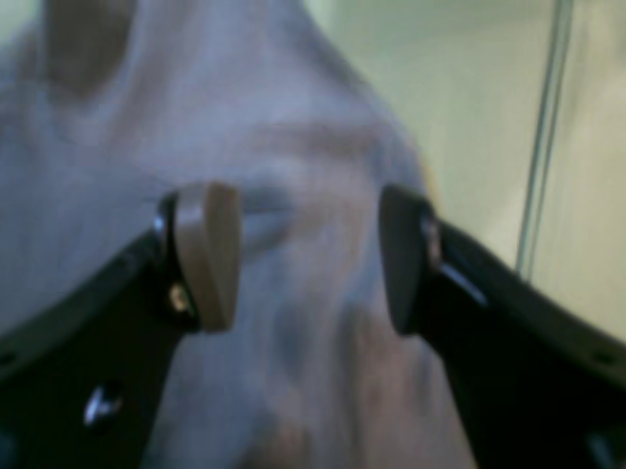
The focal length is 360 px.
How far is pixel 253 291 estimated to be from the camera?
7.14 inches

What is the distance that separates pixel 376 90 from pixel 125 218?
0.151 meters

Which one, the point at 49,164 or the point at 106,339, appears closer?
the point at 106,339

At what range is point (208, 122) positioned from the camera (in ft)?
0.633

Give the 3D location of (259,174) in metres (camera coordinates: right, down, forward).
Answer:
(-0.028, -0.032, 0.189)

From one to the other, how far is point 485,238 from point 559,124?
0.075 m

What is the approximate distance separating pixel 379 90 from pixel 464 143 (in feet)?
0.176

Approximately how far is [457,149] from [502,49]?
64 millimetres

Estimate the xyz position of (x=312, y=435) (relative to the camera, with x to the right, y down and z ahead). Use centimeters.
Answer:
(-0.1, 9.6, 17.0)

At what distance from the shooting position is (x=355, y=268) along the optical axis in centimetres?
18.2

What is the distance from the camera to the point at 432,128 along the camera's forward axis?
0.629ft

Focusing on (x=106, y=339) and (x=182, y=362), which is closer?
(x=106, y=339)

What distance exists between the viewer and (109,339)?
2.61 inches

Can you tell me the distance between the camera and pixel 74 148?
0.627ft

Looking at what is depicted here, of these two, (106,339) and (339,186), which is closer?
(106,339)

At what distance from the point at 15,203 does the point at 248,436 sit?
0.567 ft

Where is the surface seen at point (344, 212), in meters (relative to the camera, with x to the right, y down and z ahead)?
(0.016, -0.012, 0.186)

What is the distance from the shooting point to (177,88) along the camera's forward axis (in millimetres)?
195

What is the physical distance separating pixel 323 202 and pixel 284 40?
95mm

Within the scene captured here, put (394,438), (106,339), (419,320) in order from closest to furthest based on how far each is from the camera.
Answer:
(106,339) < (419,320) < (394,438)

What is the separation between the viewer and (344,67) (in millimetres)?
197

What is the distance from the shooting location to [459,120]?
7.57 inches

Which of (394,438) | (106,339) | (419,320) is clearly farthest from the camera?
(394,438)
